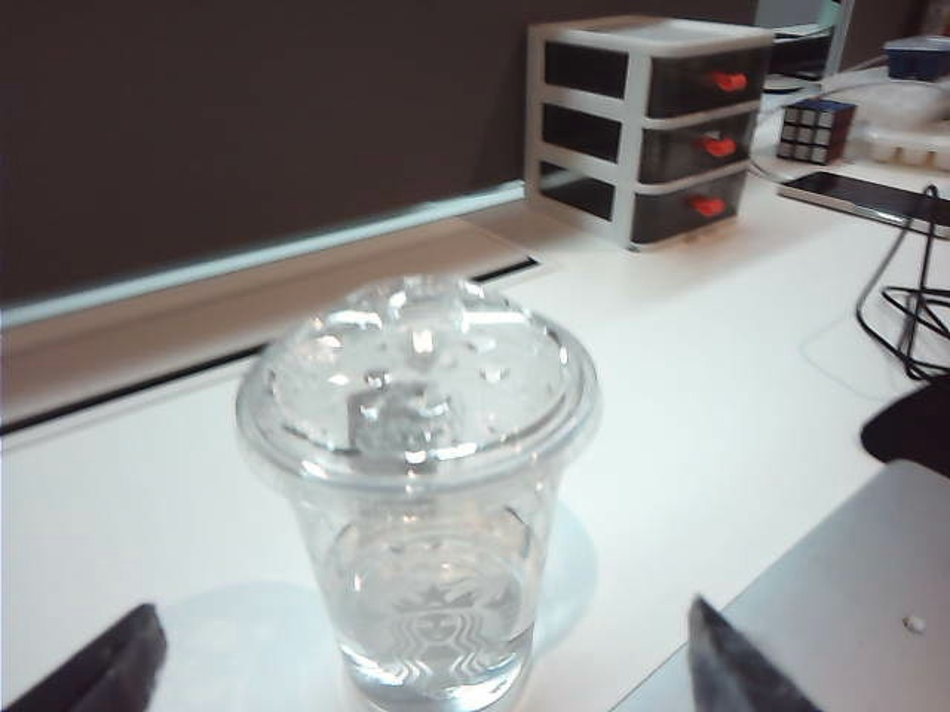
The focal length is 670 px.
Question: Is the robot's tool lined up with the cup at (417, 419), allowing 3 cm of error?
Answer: yes

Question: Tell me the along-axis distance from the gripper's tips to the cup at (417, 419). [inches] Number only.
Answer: 2.7

